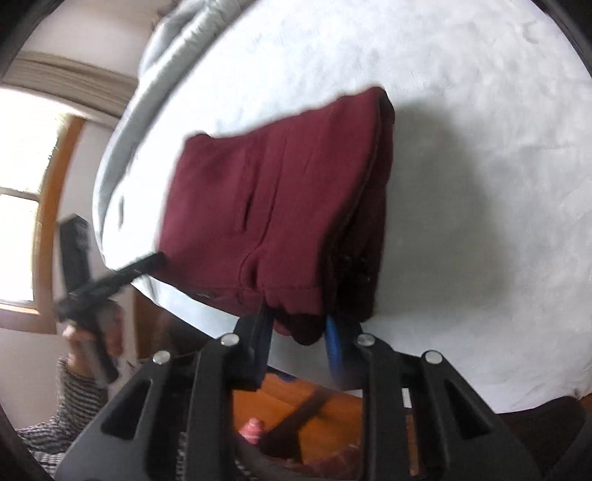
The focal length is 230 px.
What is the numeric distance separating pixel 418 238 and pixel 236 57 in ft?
1.91

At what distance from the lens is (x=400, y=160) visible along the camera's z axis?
0.580 feet

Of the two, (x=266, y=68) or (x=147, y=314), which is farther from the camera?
(x=147, y=314)

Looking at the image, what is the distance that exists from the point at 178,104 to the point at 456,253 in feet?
2.52

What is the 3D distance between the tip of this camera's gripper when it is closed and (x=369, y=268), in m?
0.07

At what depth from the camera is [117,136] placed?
0.59 meters

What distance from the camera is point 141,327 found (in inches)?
52.10

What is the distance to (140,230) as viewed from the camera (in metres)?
0.49

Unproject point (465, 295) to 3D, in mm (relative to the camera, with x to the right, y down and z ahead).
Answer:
(128, 38, 138)

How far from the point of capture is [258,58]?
1.163 ft

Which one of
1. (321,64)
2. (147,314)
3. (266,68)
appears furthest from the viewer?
(147,314)

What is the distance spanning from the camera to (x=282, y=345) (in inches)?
9.20

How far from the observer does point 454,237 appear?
0.484 ft

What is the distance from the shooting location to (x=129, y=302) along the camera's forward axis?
4.242 feet

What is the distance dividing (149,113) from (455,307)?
1000 millimetres

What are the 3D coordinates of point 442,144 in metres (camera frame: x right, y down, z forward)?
(0.125, -0.087, 0.156)

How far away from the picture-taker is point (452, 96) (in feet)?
0.48

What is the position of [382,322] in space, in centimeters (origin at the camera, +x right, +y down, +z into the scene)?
(7.1, 6.5, 17.5)

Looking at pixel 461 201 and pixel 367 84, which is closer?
pixel 461 201

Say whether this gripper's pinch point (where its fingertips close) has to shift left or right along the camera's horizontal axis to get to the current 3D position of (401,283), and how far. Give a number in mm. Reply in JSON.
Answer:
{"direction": "right", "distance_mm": 82}

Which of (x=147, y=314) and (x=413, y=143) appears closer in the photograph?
(x=413, y=143)

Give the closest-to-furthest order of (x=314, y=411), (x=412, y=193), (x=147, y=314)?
(x=412, y=193) < (x=314, y=411) < (x=147, y=314)

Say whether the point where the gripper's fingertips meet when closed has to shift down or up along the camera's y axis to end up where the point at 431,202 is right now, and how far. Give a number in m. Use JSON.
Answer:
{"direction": "up", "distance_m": 0.071}

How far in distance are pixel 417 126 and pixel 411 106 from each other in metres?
0.03

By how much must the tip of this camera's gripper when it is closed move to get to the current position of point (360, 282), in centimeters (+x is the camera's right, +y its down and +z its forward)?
(4.9, -0.7, 4.6)

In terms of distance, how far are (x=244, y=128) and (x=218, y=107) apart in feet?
0.48

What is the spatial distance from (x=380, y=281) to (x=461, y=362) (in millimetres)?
103
